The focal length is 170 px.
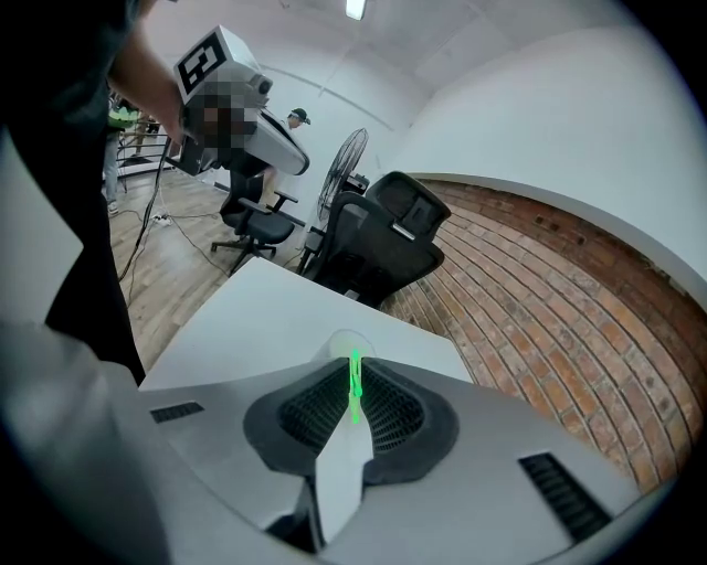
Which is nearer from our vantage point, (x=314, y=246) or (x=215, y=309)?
(x=215, y=309)

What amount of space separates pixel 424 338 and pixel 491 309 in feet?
0.998

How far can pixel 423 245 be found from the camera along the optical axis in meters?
0.629

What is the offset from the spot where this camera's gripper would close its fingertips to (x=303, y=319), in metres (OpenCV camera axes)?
(-0.103, 0.035, 0.245)

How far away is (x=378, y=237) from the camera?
2.090 feet

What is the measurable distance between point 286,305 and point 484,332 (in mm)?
702

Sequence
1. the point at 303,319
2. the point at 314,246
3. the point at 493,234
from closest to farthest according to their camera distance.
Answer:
the point at 303,319
the point at 493,234
the point at 314,246

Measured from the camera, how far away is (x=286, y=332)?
0.304 m

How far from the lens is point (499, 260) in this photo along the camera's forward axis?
57.3 centimetres

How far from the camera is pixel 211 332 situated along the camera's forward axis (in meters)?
0.218

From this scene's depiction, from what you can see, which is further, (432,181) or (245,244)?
(245,244)

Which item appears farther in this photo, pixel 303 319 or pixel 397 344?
pixel 397 344

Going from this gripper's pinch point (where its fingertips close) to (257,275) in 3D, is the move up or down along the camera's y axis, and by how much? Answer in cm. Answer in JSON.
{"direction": "up", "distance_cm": 6.4}

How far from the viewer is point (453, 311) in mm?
705

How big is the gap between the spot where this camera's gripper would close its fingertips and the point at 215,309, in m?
0.283

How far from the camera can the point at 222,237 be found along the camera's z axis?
1531 millimetres

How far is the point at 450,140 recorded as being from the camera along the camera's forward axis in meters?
1.001

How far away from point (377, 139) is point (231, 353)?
318.0cm

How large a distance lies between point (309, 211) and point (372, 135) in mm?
1645

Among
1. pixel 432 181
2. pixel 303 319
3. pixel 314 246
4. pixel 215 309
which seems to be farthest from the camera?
pixel 432 181

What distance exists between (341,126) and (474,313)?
305.0cm

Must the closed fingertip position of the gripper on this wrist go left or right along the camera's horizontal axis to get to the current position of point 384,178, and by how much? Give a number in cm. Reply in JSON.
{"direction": "right", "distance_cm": 12.6}

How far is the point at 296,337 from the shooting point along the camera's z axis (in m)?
0.309

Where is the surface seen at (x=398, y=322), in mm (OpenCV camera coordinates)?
(152, 146, 543)

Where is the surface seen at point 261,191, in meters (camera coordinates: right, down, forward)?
(-0.906, -0.873, 1.410)

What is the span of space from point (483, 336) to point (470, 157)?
100.6 centimetres

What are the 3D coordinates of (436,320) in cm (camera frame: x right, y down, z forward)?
(42.1, 20.6, 77.3)
